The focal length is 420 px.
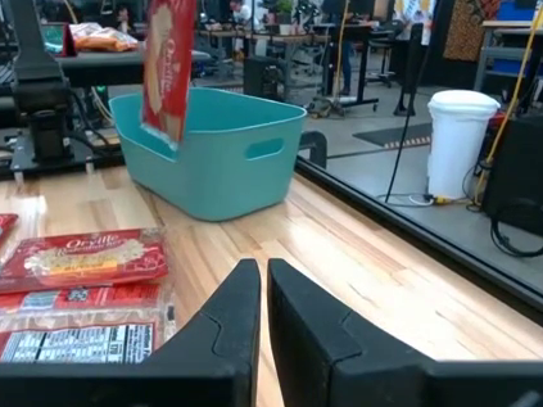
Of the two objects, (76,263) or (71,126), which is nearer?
(76,263)

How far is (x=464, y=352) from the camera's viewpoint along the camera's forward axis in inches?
13.40

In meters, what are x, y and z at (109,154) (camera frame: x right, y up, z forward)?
(-0.281, 0.084, 0.699)

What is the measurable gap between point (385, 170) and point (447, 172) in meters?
0.53

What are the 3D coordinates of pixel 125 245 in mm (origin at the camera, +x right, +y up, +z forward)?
(-152, -44, 419)

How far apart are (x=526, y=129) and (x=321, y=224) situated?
202.4 cm

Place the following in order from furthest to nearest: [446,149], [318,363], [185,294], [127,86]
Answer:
1. [446,149]
2. [127,86]
3. [185,294]
4. [318,363]

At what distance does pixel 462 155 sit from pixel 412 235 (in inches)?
89.72

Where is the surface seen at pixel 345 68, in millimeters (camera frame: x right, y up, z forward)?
(753, 1391, 4409)

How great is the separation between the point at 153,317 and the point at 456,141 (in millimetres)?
2503

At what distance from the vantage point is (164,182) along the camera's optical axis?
0.54 metres

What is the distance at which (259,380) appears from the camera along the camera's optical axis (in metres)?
0.30

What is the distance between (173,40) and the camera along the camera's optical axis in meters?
0.43

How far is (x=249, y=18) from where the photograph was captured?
13.672ft

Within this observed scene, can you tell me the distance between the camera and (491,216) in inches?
93.76

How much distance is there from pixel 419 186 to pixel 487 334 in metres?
2.60

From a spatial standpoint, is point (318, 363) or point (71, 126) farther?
point (71, 126)

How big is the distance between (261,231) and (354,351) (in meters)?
0.44

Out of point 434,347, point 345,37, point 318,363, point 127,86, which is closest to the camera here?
point 318,363

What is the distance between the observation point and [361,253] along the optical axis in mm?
464

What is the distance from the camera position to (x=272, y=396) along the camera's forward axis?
289 mm

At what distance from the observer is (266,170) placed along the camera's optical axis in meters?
0.51
